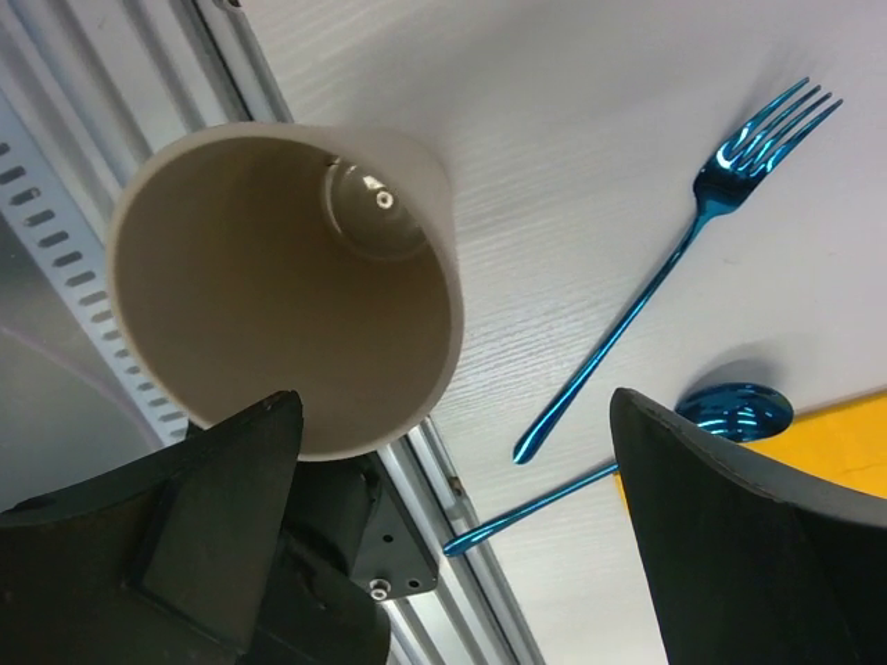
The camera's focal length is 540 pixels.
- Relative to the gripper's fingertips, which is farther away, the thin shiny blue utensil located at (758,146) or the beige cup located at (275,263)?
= thin shiny blue utensil
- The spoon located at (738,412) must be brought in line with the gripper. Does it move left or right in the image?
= left
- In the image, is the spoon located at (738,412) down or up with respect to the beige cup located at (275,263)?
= down
